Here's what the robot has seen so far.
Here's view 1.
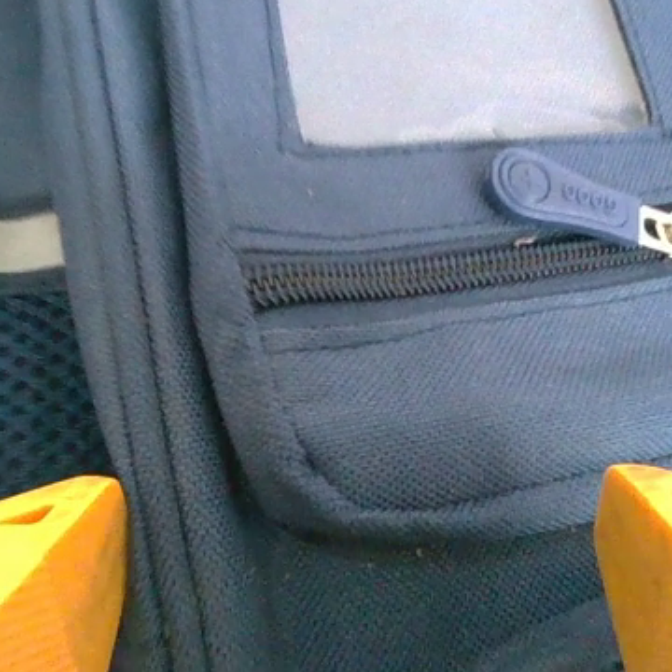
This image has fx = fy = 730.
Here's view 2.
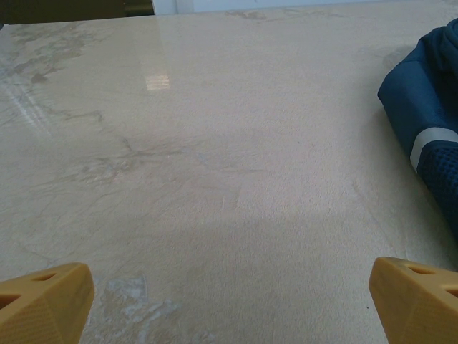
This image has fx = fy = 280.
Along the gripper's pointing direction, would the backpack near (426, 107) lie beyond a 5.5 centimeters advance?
Yep

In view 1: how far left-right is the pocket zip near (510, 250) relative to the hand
2.4 centimeters right

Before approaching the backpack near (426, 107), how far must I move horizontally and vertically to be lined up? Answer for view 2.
13.1 centimeters right, then 2.8 centimeters up

